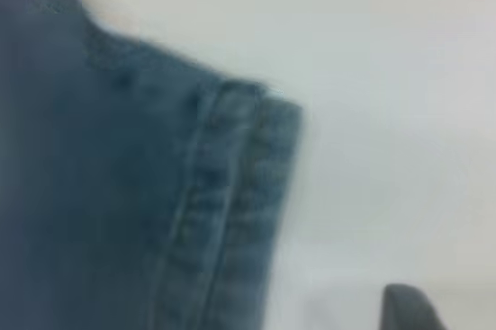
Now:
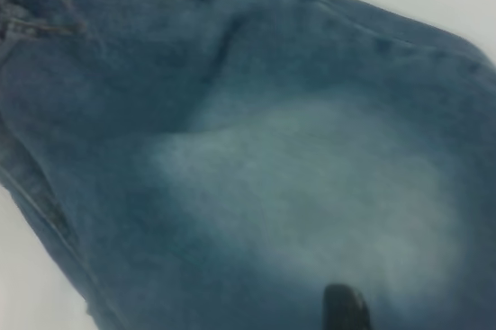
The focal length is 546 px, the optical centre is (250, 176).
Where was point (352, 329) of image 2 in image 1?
on the gripper
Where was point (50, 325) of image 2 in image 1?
out of view
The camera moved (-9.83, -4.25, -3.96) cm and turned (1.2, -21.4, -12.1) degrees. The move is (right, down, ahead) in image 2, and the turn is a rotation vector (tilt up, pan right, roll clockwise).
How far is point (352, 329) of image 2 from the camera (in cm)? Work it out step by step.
In image 1: it moves with the camera, so can't triangulate
Depth by eye ≈ 10.3 cm
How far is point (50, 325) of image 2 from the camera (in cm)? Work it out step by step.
In image 1: out of view, so can't triangulate
Depth by eye ≈ 35.4 cm
